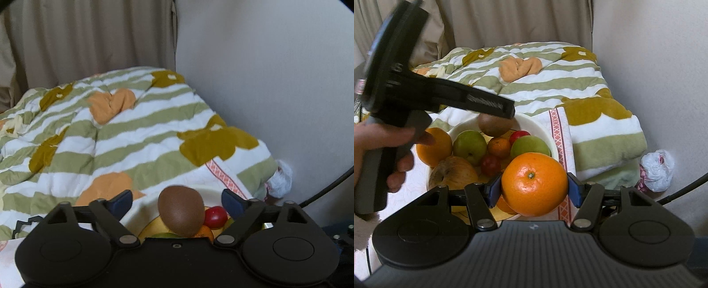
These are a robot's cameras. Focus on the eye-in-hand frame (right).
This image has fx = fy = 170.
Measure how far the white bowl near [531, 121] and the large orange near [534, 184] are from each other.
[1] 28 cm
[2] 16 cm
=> [2] 16 cm
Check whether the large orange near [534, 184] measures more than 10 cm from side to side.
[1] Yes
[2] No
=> [2] No
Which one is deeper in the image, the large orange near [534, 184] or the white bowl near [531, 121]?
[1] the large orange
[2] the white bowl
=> [2] the white bowl
